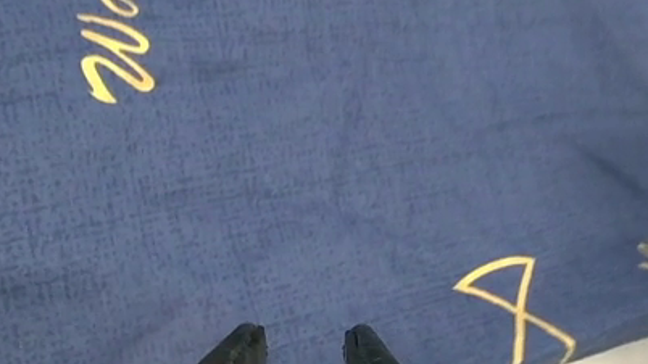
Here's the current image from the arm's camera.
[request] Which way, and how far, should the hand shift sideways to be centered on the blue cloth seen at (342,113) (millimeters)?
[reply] right by 12 millimeters
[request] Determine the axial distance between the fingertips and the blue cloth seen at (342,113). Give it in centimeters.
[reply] 13.7 centimeters
